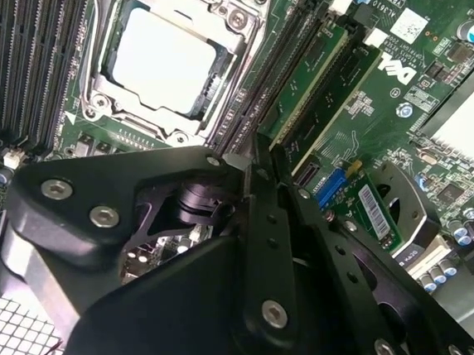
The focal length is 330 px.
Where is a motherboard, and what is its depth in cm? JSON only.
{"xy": [364, 72], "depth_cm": 13.4}
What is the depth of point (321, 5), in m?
0.14
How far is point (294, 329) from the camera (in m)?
0.06
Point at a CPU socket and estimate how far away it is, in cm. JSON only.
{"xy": [177, 47], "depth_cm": 15.6}
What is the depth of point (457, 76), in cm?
16.3
